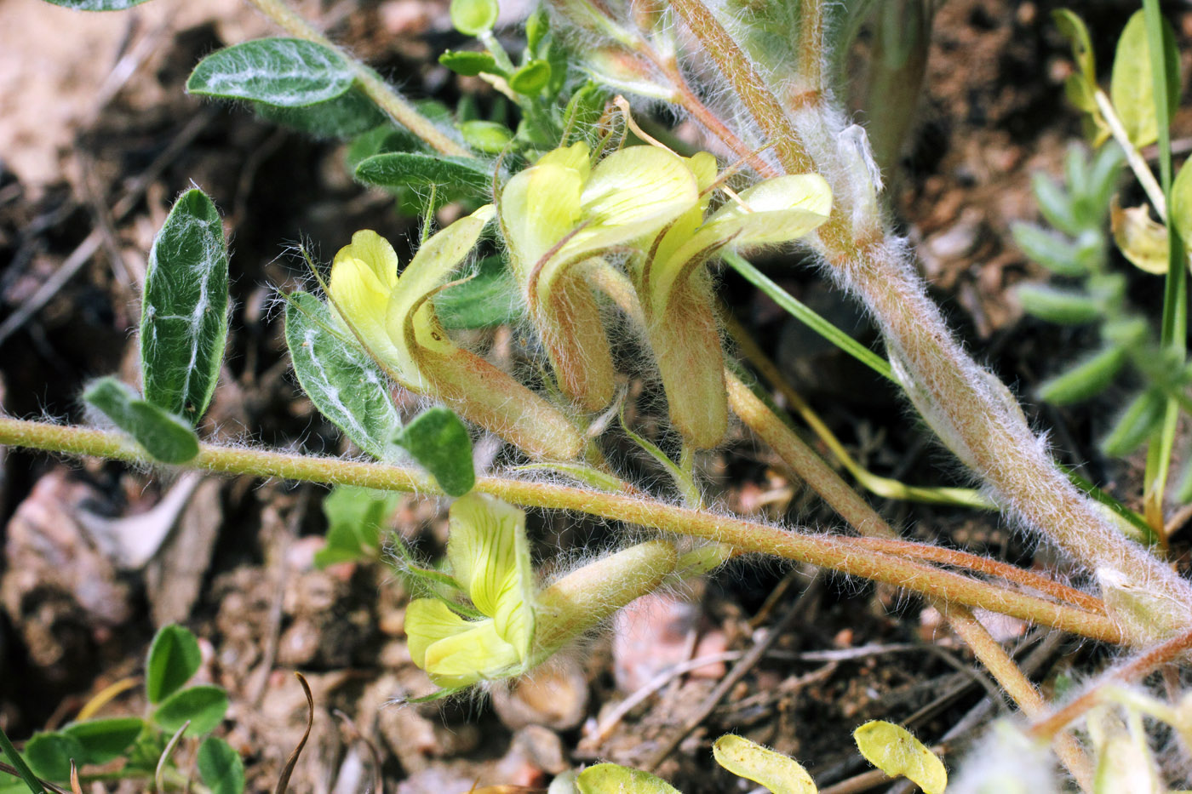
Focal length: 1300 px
[request] What's the actual width across the small green leaflet at pixel (186, 309), in mm? Just the number.
[reply] 7
[request] How wide should I open the fingers to get around the yellow flower at pixel (578, 234), in mm? Just the number.
[reply] 12
[request] How long is the flower cluster at pixel (569, 279), in mm? Just the number.
[reply] 41
[request] How far is it from the yellow flower at pixel (578, 234) over to the flower cluster at pixel (569, 279), in mm? Just the number.
[reply] 10
[request] Which one's nearer, the yellow flower at pixel (578, 234) or the thin green grass blade at pixel (810, 317)?
[reply] yellow flower
[request] what's the real distance the pale yellow petal at pixel (471, 657) to the thin green grass blade at pixel (810, 317)
Use mm. Just the number.
[reply] 57
[request] How far does the camera sit from the pale yellow petal at pixel (471, 657), in mm? Just the number.
[reply] 108
[request] At what distance from the camera does the small green leaflet at pixel (186, 309) appear, in mm? Just the number.
[reply] 115
